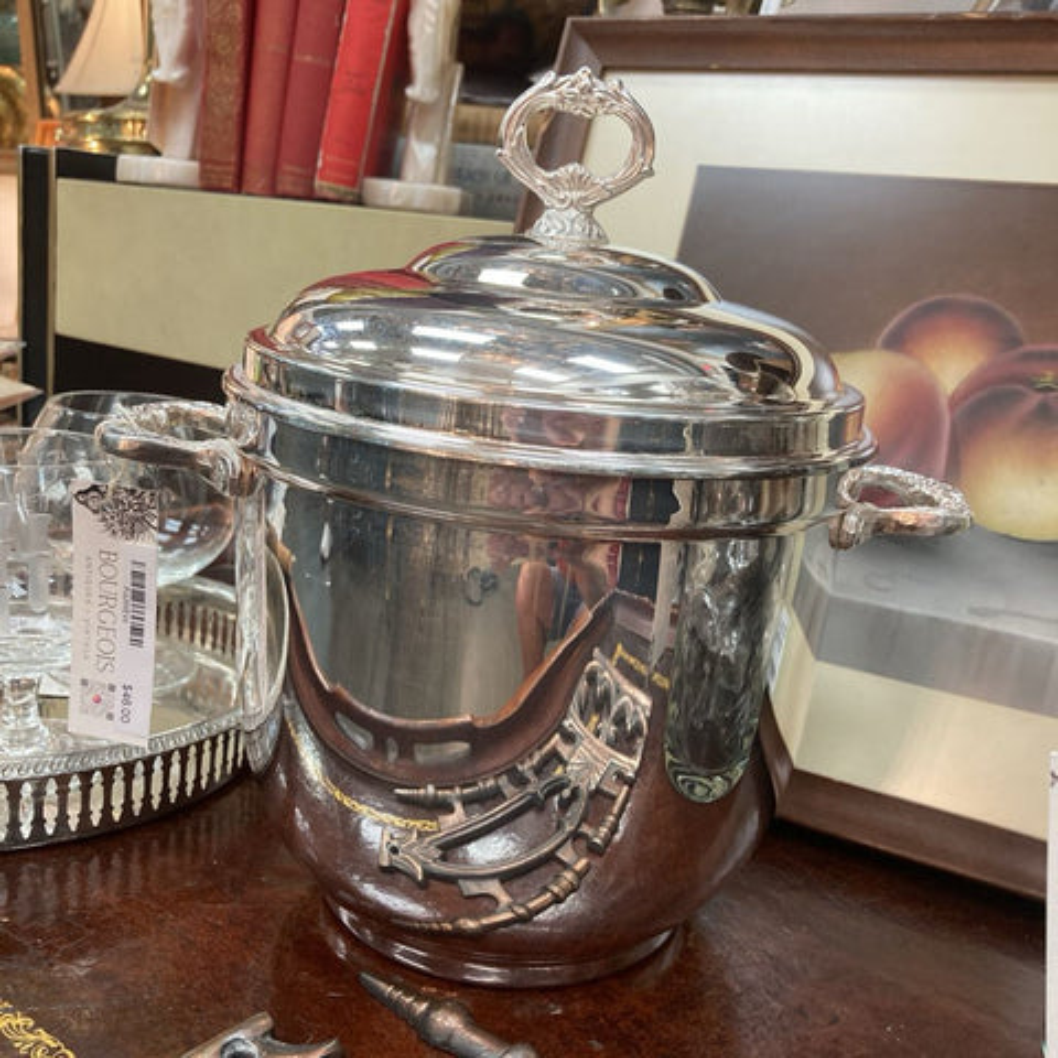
**Compute the norm of the vector from the domed silver lid at column 554, row 349 to point column 609, row 488. (Unit: cm) Round it.**
about 4 cm

**Which of the silver bucket handle at column 179, row 450 and point column 609, row 488 is at the front, depth-wise?**
point column 609, row 488

**How far into the scene is the domed silver lid, counting from the camera? (Unit: cm) Round it.**
about 48 cm

**Estimate the camera's range to the white price tag at column 113, row 611. (Unit: cm) Round it.**
about 60 cm

**Camera-to-point column 918, row 157 range? (Unit: cm) Round it.**
about 68 cm

**Point column 463, row 821 further away than point column 959, row 884?**
no

**I'd like to know the distance between the white price tag at column 113, row 611 and the silver bucket handle at column 179, row 450. (Unit: cm) Round it.**
about 8 cm

